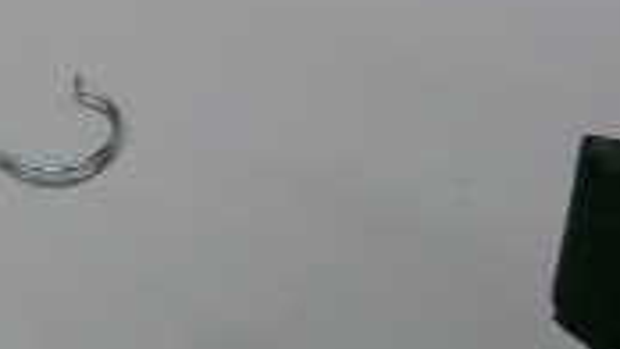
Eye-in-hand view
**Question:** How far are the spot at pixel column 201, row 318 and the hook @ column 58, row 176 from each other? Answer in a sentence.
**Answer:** They're about 80 millimetres apart.

